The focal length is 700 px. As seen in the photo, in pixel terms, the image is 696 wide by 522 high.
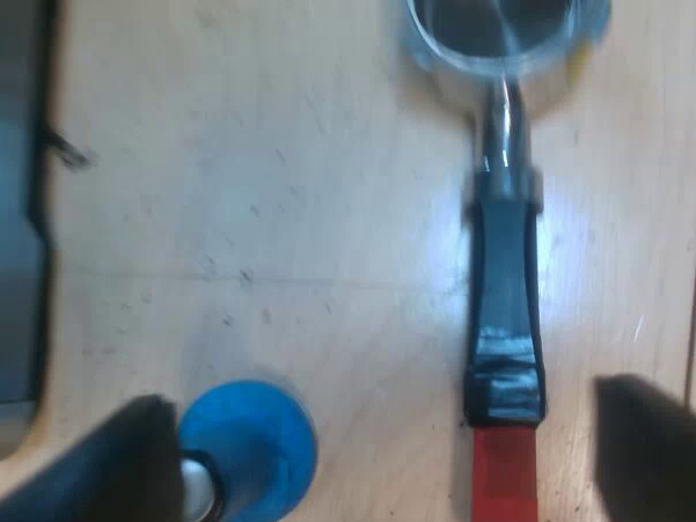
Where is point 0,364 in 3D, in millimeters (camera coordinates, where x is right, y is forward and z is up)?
(-116, 239, -35)

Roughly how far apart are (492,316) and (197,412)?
0.352 ft

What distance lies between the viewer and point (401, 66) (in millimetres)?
258

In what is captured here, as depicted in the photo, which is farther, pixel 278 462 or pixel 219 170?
pixel 219 170

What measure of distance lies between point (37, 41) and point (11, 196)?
56 millimetres

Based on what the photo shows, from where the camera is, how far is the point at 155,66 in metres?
0.271

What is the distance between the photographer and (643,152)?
0.801ft

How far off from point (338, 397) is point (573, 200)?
0.358 feet

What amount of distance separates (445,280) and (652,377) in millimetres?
77

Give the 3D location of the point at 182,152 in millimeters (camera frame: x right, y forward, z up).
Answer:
(-62, 268, 41)

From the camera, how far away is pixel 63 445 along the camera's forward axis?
26.8cm

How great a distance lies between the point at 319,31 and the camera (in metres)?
0.263

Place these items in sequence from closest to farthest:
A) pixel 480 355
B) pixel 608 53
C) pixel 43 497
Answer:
pixel 43 497
pixel 480 355
pixel 608 53

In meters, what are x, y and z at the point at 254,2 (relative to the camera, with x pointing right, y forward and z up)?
(-0.035, 0.267, 0.096)

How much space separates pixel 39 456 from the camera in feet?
0.882

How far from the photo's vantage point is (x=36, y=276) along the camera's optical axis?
253 millimetres

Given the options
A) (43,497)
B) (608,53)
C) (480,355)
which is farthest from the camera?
(608,53)

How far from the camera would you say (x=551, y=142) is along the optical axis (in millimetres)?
249

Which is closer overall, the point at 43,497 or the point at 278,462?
the point at 43,497

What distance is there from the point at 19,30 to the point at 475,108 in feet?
0.510

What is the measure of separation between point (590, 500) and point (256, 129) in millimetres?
178

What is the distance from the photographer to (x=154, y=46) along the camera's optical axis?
272mm

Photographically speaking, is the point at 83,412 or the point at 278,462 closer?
the point at 278,462
